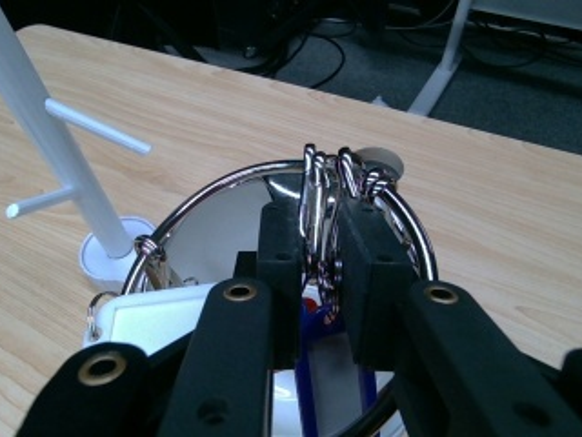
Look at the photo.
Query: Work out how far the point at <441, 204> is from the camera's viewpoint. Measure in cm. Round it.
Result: 32 cm
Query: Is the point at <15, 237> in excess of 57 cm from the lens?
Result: no
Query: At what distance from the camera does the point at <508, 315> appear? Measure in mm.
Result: 258 mm
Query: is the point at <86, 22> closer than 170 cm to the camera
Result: yes
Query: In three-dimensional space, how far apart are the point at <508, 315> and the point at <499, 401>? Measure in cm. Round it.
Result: 24 cm
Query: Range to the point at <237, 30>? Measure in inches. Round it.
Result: 60 in
